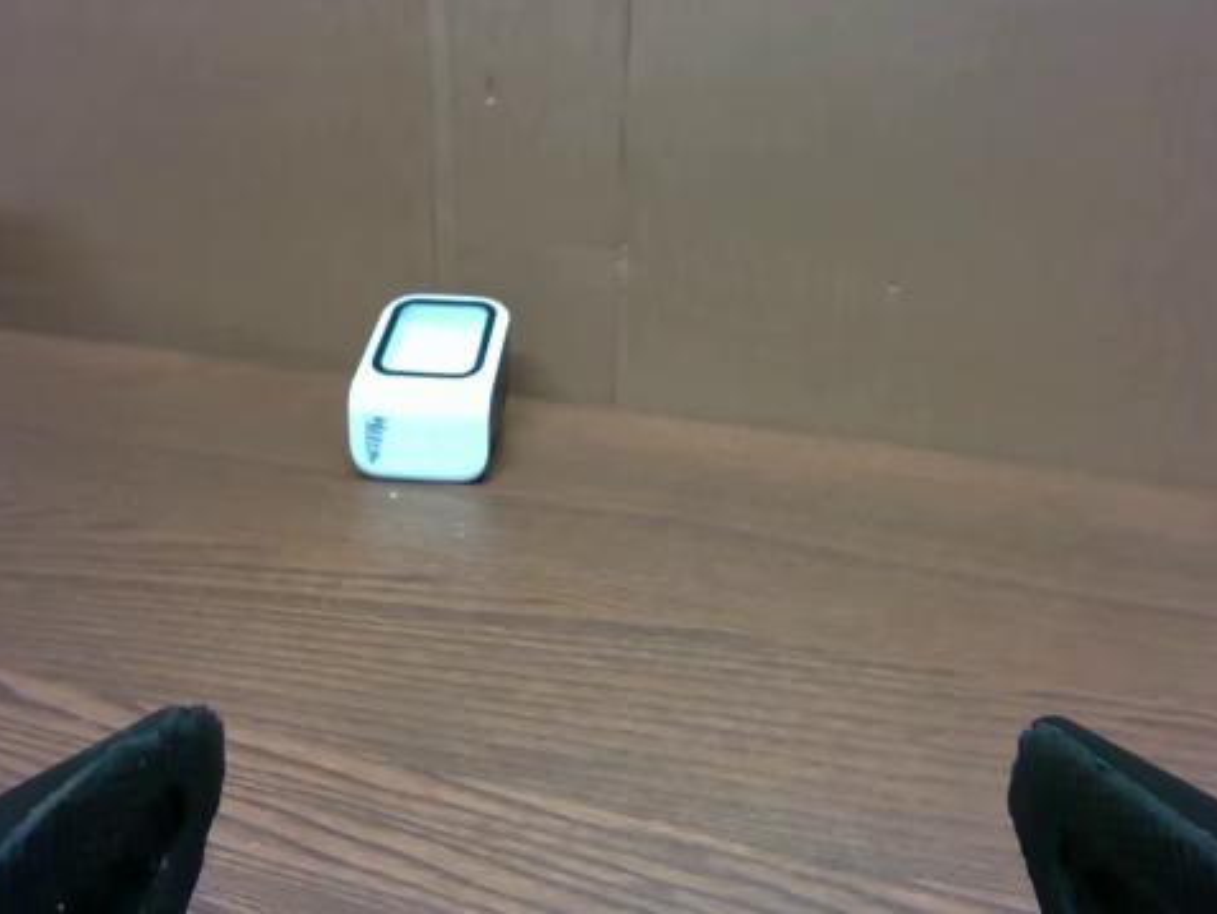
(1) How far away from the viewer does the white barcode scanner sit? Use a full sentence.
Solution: Measured from the camera, the white barcode scanner is 52.8 cm away.
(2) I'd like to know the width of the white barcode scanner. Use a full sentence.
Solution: A gripper closing on the white barcode scanner needs an opening of about 9.4 cm.
